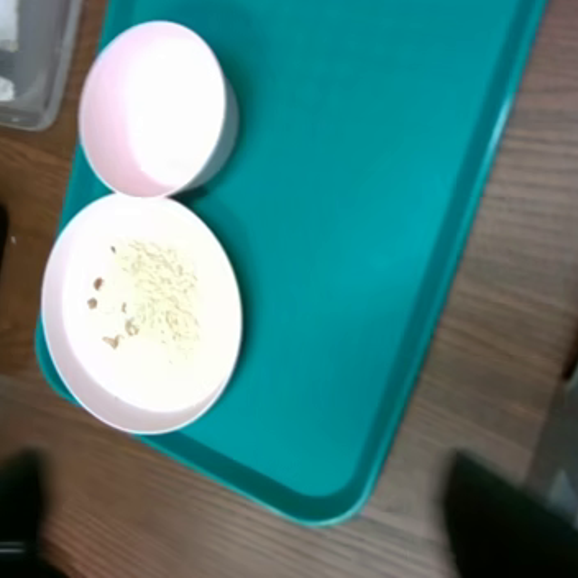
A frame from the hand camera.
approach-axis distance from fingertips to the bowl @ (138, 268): 31.3 cm
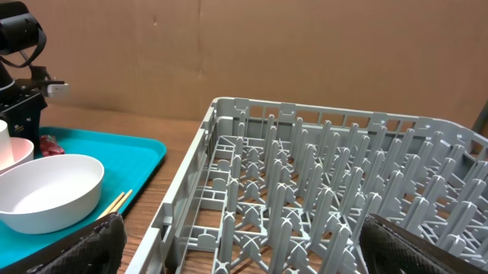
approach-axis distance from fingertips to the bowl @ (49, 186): 21.1 cm
